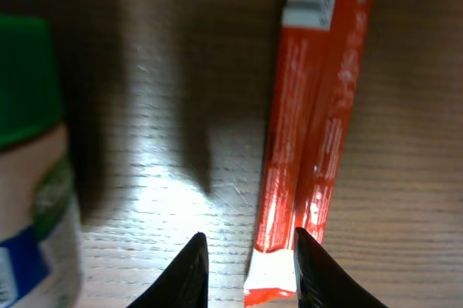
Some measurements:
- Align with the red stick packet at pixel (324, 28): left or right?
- Right
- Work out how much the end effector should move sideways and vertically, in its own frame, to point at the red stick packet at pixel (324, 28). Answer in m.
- Right 0.024 m, then up 0.071 m
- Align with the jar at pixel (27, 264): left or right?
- Left
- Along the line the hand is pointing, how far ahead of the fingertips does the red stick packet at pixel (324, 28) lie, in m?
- Approx. 0.018 m
